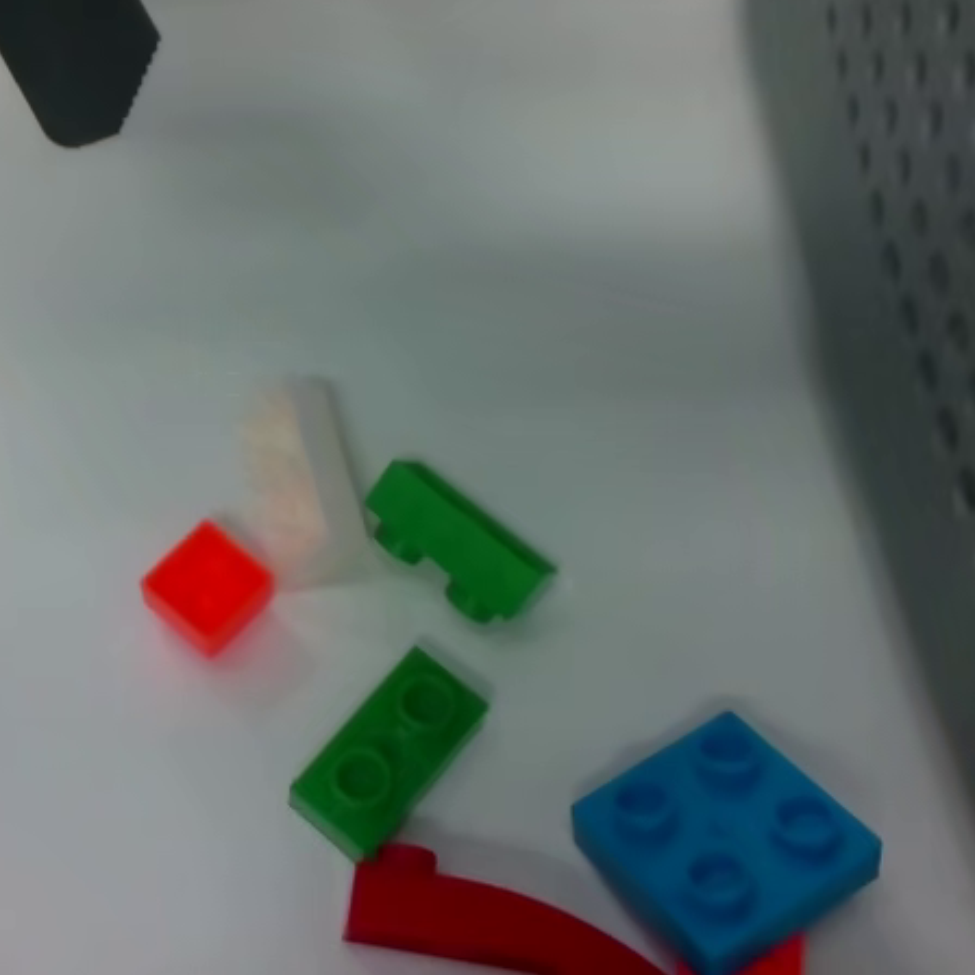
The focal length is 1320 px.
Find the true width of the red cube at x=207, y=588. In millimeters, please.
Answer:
18 mm
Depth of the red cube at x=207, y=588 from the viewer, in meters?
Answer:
0.216 m
